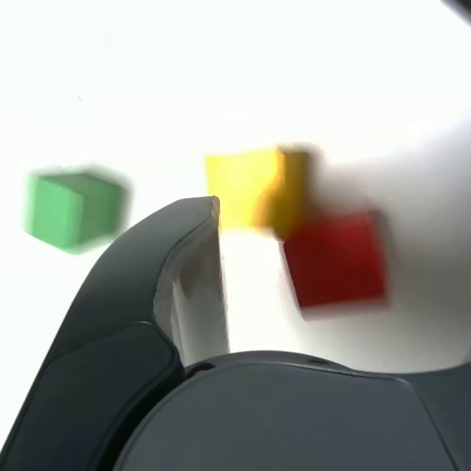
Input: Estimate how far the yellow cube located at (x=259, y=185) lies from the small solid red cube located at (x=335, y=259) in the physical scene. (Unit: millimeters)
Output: 49
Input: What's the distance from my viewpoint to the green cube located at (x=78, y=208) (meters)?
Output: 0.227
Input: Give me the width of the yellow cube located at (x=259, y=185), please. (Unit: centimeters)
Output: 3.6
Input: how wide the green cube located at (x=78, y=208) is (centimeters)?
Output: 5.8
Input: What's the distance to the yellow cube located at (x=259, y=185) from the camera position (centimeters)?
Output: 17.9
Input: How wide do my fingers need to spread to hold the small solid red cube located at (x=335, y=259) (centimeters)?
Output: 4.3
